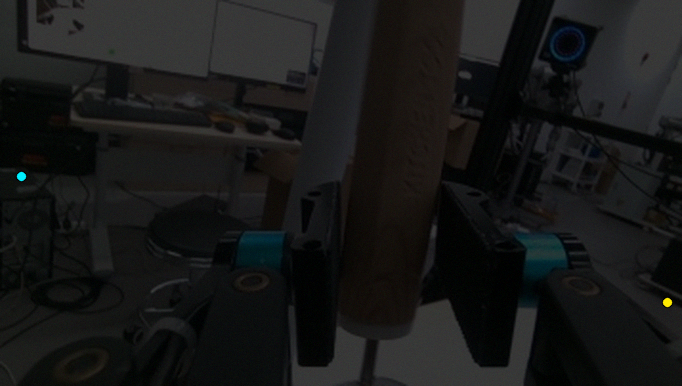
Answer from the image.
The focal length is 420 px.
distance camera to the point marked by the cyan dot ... 1.58 metres
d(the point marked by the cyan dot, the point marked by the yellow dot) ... 3.86 metres
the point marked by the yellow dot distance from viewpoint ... 2.87 metres
